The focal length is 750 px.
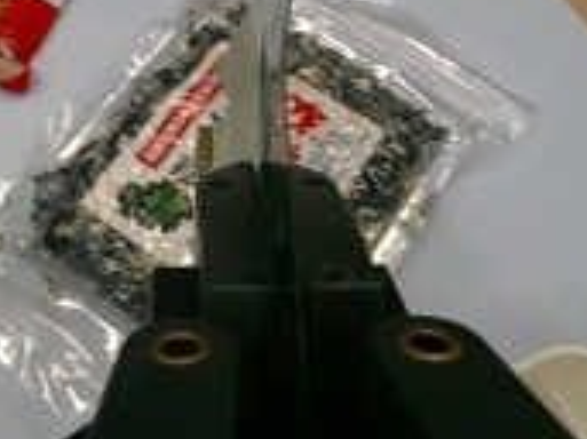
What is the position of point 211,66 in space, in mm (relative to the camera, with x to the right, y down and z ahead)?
(-43, -79, 381)

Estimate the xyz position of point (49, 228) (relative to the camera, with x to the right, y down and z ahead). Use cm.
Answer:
(-11.4, 0.4, 33.9)

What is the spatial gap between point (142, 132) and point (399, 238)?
0.440 ft

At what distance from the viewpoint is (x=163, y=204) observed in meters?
0.35

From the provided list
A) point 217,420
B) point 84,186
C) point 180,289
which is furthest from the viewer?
point 84,186

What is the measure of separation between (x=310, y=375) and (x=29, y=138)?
327 mm

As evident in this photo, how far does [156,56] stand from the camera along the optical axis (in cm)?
37.9

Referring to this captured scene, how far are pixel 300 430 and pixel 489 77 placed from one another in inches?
14.38

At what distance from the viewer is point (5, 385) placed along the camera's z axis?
1.064 ft

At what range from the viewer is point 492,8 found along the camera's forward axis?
0.44 m

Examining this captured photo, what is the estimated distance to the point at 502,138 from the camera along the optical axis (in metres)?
0.40

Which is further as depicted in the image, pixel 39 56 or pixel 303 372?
pixel 39 56

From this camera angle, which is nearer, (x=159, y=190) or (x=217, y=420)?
(x=217, y=420)

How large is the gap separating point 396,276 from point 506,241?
0.194 feet

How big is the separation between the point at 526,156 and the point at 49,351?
0.844 feet

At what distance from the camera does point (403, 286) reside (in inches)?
14.35

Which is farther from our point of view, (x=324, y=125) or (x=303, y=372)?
(x=324, y=125)

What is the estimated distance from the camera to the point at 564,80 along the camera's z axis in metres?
0.42

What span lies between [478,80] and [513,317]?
124 mm

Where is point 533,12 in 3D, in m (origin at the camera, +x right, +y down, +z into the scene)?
(0.135, -0.119, 0.439)

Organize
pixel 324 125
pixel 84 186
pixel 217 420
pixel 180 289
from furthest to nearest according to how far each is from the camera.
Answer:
pixel 324 125 → pixel 84 186 → pixel 180 289 → pixel 217 420

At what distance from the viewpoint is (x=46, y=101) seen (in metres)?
0.38

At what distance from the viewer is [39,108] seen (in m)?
0.38
